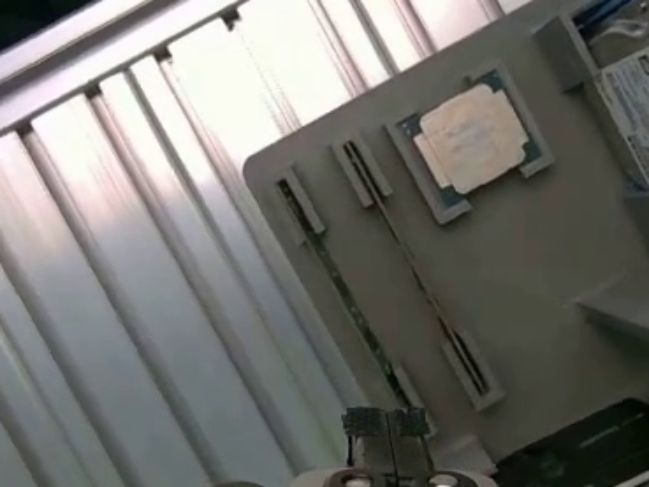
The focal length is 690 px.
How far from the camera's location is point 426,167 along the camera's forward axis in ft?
1.095

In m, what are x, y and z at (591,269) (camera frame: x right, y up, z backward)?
(0.135, -0.013, -0.346)

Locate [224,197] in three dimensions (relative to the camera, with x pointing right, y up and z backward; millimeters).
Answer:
(-51, 24, -354)

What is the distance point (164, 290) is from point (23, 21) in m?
1.003

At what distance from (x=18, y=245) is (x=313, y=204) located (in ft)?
0.505

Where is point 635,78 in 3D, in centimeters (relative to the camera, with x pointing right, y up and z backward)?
(12.9, 6.8, -28.0)

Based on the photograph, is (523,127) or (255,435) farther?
(255,435)

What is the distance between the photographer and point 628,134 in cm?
31.3

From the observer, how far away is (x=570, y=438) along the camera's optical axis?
1.028ft

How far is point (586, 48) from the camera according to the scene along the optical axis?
30.4cm

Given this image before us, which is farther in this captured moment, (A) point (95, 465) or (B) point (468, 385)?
(A) point (95, 465)

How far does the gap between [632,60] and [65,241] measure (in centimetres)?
28.0

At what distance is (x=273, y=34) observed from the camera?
35.0cm

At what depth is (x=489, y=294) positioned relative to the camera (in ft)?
1.136

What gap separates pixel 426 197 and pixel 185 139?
0.126 metres

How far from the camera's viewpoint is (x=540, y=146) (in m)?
0.333

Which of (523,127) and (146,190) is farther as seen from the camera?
(146,190)

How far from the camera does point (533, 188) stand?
1.126 feet

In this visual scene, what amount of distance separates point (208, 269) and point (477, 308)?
137 millimetres

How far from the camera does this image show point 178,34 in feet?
1.151

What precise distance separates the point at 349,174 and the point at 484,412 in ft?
0.452
